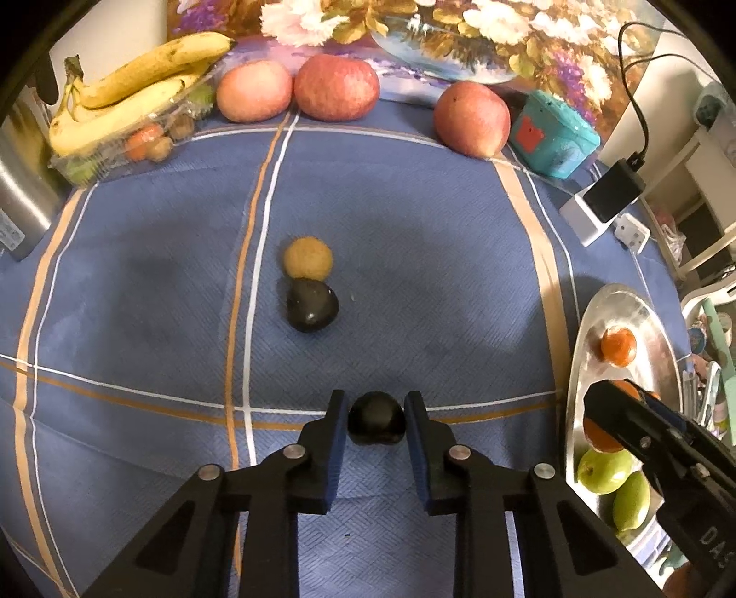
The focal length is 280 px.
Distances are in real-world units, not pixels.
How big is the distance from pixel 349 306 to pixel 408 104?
0.259 meters

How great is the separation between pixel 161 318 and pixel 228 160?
0.132 meters

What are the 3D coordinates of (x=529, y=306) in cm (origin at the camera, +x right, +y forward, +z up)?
(10.9, 17.5, 1.2)

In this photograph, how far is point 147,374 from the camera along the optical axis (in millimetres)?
119

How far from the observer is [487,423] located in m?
0.146

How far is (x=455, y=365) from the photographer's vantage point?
15.4 centimetres

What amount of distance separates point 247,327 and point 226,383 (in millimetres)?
32

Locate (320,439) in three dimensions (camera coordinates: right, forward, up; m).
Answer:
(-0.017, 0.087, -0.039)

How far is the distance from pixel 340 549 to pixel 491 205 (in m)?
0.256

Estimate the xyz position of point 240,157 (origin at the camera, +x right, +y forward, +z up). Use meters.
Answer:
(-0.103, 0.176, 0.131)

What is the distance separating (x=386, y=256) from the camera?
0.547ft

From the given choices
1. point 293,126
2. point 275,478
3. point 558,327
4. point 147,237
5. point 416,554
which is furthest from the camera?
point 293,126

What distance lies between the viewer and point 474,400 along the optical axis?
14.9cm

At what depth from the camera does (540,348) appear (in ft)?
0.548

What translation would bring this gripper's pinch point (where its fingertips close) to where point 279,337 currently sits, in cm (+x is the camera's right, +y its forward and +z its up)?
(-4.8, 1.1, 2.7)

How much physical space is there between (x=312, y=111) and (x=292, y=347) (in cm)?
20.9

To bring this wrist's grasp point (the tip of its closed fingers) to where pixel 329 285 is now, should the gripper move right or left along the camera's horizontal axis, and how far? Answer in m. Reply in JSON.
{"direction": "left", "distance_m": 0.024}

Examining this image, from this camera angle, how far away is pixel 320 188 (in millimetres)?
176

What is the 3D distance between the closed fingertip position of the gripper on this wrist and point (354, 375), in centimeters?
1.7

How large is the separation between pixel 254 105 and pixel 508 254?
0.800 ft

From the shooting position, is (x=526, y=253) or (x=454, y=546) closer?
(x=454, y=546)

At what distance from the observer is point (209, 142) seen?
178 millimetres

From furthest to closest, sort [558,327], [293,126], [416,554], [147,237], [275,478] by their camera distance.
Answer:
1. [293,126]
2. [558,327]
3. [147,237]
4. [416,554]
5. [275,478]

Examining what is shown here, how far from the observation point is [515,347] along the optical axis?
164mm

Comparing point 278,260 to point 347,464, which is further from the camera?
point 278,260

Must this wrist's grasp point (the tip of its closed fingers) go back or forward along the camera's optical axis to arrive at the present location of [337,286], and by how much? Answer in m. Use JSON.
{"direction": "forward", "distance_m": 0.025}

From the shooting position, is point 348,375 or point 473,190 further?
point 473,190
